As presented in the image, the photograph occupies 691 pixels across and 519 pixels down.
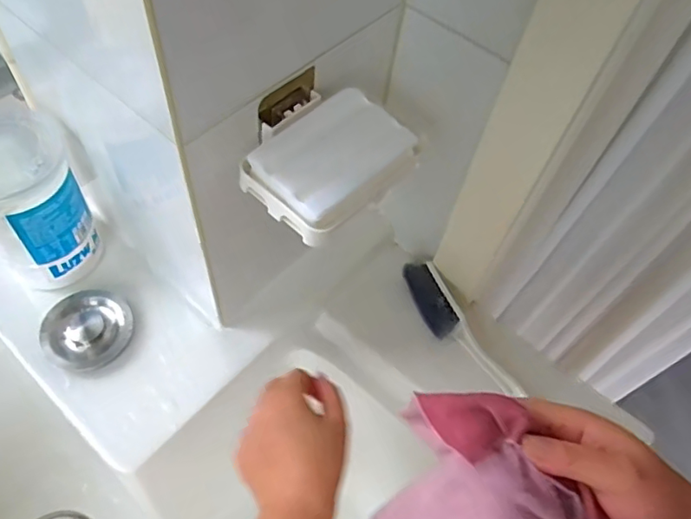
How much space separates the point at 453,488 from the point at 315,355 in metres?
0.280

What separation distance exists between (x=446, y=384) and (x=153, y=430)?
0.319 meters

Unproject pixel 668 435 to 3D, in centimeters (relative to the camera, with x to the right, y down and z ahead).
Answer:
(83.7, 45.7, 147.5)

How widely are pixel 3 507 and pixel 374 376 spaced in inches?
18.75

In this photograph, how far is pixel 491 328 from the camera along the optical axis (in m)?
0.604

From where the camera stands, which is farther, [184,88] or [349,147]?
[184,88]

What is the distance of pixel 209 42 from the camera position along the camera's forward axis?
492 mm

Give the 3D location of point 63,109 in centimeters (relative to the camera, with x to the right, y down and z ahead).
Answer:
(-25.6, -13.6, 49.1)

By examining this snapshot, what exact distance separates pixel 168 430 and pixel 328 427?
0.165 m

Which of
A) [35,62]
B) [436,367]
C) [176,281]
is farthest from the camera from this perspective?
[436,367]

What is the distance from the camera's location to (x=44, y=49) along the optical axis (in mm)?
463

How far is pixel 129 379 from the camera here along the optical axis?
1.693ft

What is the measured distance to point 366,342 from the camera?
61.7 cm

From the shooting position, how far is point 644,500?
30.2 centimetres

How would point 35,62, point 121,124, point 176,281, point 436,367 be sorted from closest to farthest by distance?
point 35,62, point 121,124, point 176,281, point 436,367

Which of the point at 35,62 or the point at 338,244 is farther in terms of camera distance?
the point at 338,244

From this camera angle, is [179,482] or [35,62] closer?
[35,62]

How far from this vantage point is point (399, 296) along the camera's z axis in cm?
64.8

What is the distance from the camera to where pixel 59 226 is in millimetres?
492

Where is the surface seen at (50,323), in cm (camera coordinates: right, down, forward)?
(-28.0, 6.1, 51.2)

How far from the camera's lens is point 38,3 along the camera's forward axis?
44.6cm

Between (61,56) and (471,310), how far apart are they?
0.467 metres

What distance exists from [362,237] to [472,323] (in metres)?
0.154
